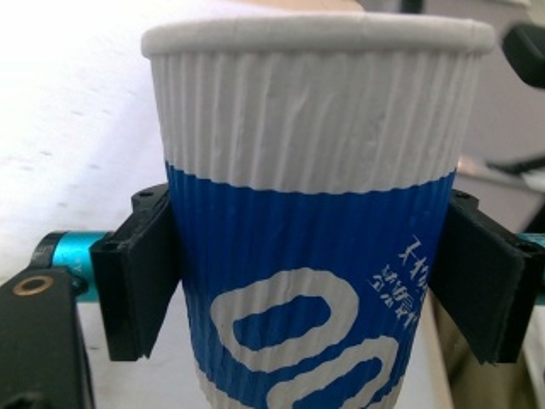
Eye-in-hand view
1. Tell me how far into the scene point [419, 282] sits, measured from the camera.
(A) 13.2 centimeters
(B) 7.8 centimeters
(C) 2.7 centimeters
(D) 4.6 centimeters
(B)
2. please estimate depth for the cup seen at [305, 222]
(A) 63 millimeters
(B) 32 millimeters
(A)
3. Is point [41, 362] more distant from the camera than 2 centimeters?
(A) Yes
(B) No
(A)
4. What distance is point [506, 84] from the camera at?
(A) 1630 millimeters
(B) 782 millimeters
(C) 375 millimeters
(A)
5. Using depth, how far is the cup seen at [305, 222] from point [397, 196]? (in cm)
1.6 centimeters
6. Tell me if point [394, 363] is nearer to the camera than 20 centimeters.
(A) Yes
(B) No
(A)
